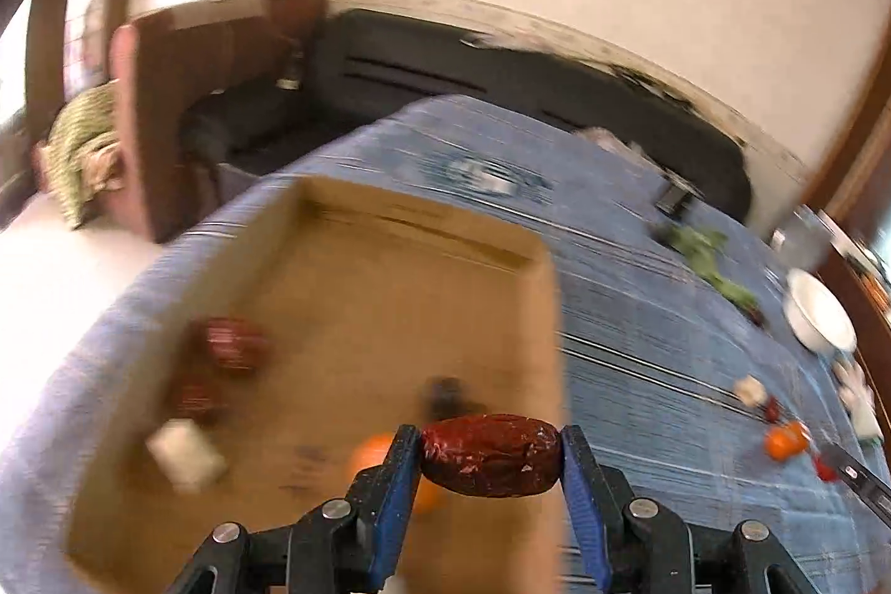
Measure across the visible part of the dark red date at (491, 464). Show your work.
True size ≈ 2.5 cm
Edge pixels: (491, 413), (491, 498)
Apparent size = 498 - 413 = 85 px
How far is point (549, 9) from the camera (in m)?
1.085
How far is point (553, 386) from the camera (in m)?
0.197
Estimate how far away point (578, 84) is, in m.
1.103
